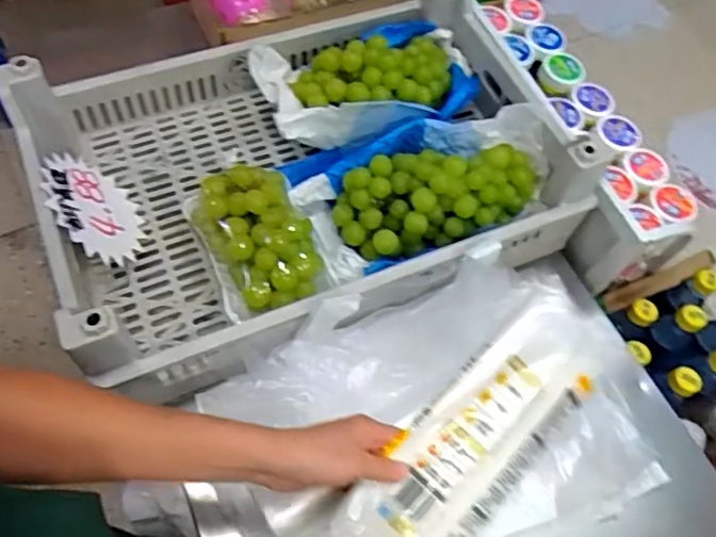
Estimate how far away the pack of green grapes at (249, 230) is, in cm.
68.0
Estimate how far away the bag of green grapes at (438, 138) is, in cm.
72.1
